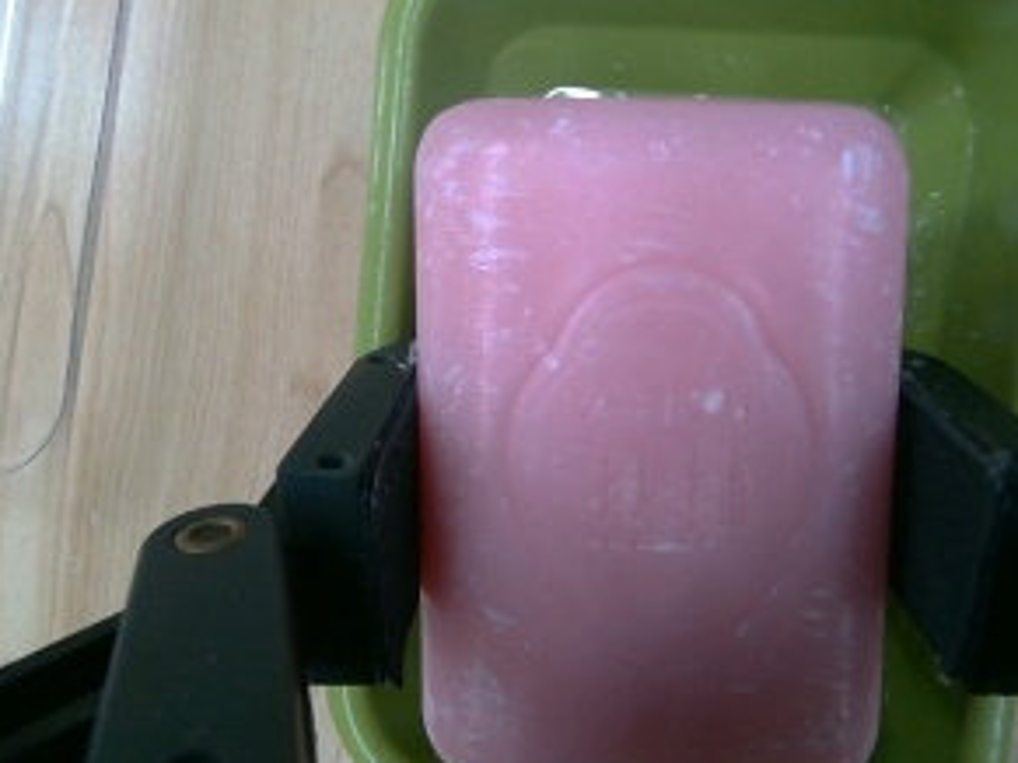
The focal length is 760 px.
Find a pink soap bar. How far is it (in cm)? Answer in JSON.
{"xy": [662, 239], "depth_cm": 6.5}
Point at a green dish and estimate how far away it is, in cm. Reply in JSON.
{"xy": [967, 47], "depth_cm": 9.9}
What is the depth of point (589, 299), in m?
0.065
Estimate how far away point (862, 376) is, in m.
0.069
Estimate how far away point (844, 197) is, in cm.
6.6
